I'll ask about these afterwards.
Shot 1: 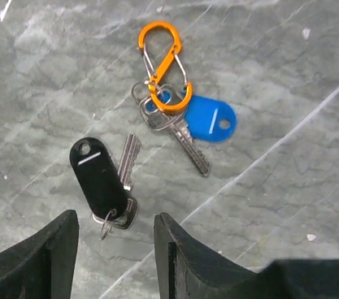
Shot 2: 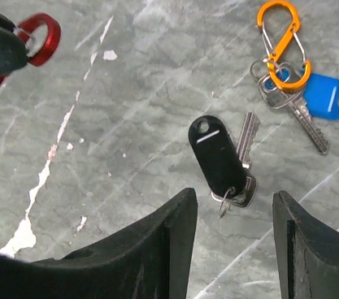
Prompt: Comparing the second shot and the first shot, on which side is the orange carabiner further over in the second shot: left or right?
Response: right

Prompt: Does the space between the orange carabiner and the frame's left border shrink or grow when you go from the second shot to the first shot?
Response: shrink

